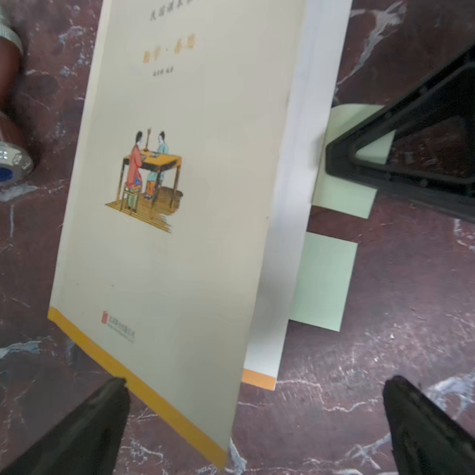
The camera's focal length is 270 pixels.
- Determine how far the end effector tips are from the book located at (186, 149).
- 0.105 meters
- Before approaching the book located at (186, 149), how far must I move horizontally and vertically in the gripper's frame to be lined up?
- Left: 0.035 meters, up: 0.064 meters
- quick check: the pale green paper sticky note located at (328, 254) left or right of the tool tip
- Right
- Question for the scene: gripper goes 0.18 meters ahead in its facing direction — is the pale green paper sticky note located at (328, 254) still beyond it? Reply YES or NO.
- NO
